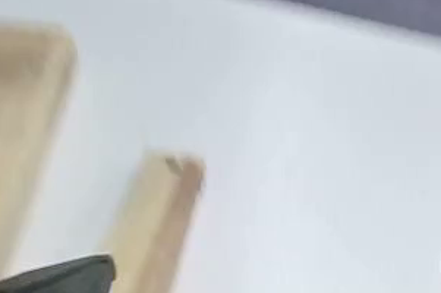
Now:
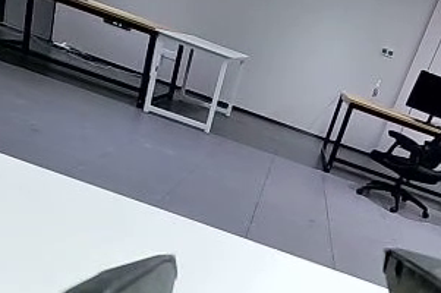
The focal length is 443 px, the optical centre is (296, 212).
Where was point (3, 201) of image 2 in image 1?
out of view
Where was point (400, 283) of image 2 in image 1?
on the gripper
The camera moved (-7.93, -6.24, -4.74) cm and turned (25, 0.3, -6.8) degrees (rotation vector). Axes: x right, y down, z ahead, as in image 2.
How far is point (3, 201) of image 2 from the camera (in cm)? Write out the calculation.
In image 1: out of view, so can't triangulate
Estimated depth: about 36.4 cm
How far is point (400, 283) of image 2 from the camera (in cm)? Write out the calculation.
In image 1: it moves with the camera, so can't triangulate
Estimated depth: about 9.2 cm
